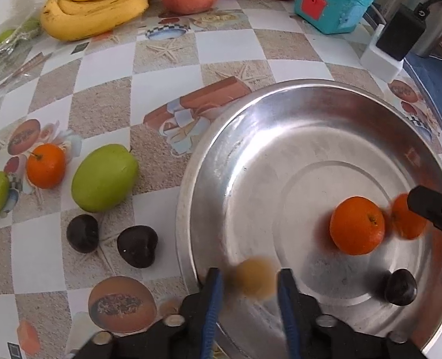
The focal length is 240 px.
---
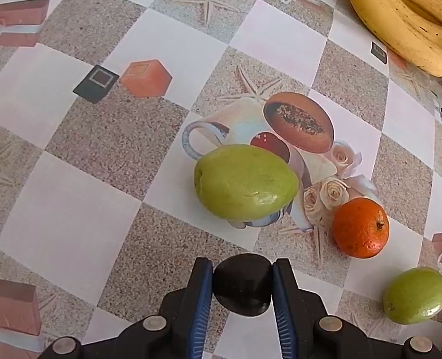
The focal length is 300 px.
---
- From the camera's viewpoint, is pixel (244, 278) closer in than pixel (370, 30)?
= yep
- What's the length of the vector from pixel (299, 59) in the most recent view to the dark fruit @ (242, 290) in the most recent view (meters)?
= 0.174
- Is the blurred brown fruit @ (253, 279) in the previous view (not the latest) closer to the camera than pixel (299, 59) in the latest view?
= yep
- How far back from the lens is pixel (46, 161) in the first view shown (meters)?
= 0.153
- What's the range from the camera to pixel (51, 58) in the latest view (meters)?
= 0.165
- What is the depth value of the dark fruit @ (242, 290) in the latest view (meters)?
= 0.110
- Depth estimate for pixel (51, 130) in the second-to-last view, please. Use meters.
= 0.194
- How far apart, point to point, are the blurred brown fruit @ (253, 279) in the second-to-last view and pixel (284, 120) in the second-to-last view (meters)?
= 0.121
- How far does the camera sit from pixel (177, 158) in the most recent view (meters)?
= 0.169
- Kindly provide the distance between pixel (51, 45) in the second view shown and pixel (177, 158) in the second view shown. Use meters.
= 0.122
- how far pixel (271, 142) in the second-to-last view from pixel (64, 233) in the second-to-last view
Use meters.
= 0.177
